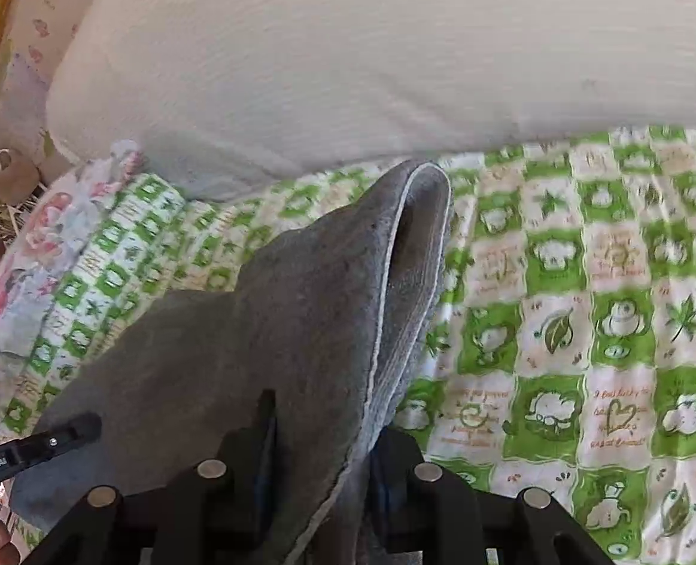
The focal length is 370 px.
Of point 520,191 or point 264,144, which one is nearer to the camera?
point 520,191

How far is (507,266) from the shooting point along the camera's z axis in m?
0.217

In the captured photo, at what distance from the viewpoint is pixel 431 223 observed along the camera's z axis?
12.4cm

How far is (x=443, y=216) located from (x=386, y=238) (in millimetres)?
36

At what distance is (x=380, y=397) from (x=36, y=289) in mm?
466

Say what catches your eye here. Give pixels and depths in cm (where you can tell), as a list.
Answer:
- bed (650, 329)
- folded pants (309, 317): 10.7 cm
- floral pillow (40, 263): 34.3 cm

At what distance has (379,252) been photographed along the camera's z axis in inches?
3.93

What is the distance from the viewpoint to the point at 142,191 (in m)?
0.469

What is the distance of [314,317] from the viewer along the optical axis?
0.106 meters

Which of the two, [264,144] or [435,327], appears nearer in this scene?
[435,327]

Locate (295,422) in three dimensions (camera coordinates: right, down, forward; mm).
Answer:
(-14, 39, 97)

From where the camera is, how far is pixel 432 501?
0.219ft

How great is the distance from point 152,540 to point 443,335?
0.196 m

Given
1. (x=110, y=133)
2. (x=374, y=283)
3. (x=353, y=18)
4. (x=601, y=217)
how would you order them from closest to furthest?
1. (x=374, y=283)
2. (x=601, y=217)
3. (x=353, y=18)
4. (x=110, y=133)

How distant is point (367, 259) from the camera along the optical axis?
0.328 ft

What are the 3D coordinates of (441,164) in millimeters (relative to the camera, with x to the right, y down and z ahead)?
(85, -106, 311)

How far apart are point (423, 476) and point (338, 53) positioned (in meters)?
0.372

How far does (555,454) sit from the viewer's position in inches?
5.46
